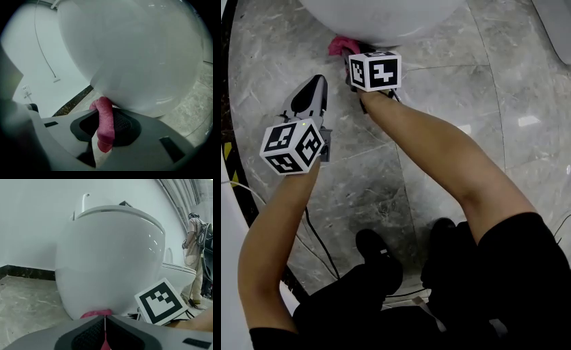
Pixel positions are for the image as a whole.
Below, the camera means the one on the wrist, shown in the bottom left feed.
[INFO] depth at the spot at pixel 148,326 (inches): 3
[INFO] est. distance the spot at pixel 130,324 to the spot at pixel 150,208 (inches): 76
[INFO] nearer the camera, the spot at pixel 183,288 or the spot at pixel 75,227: spot at pixel 75,227
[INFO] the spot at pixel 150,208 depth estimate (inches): 56
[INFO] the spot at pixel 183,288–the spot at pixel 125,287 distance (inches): 41
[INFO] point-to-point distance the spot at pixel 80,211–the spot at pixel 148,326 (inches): 25
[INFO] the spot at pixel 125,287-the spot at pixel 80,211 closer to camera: spot at pixel 125,287
